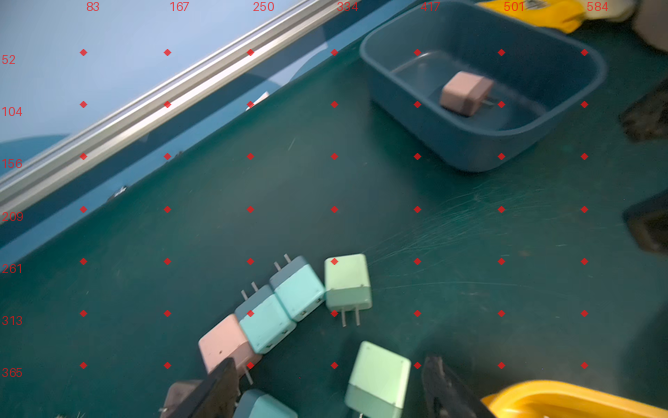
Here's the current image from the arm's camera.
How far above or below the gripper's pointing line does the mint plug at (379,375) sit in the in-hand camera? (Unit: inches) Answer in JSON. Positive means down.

{"down_in": 3.3}

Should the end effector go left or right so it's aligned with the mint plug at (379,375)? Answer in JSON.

{"value": "right"}

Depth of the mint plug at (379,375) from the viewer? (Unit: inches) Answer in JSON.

{"value_in": 6.8}

